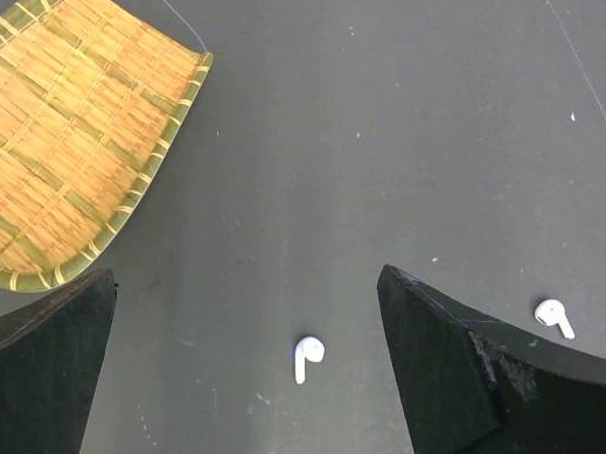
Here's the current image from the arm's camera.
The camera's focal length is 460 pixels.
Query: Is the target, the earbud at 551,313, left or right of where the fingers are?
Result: right
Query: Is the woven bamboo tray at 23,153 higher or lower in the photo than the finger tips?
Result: higher
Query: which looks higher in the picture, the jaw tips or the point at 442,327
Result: the jaw tips
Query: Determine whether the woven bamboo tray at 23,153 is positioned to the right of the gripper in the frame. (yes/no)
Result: no
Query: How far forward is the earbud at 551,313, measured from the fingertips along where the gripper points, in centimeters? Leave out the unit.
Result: 7.5
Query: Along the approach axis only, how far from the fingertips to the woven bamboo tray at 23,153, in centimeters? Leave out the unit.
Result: 16.3
